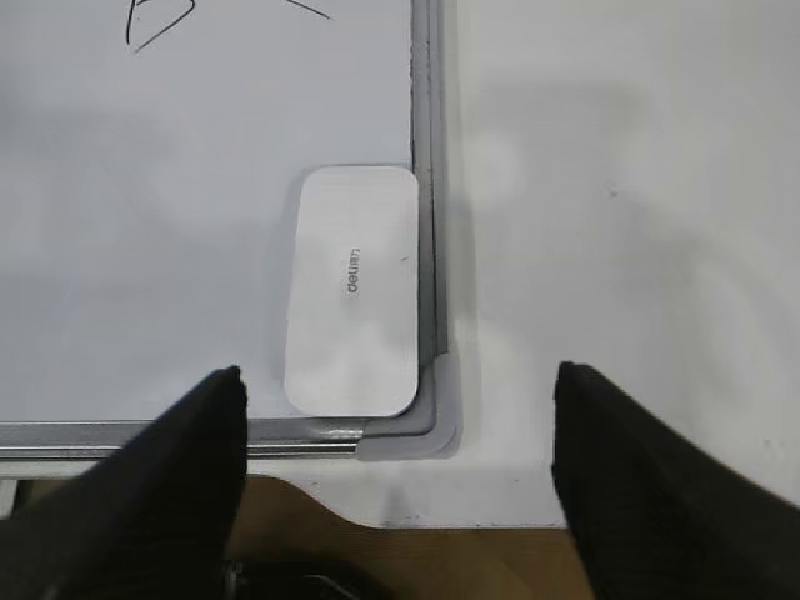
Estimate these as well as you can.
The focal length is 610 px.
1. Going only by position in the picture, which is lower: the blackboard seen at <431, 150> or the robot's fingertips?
the robot's fingertips
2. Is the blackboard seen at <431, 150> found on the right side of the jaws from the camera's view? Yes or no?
yes
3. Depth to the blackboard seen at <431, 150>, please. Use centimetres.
35.6 centimetres
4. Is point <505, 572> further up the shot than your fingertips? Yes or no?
no
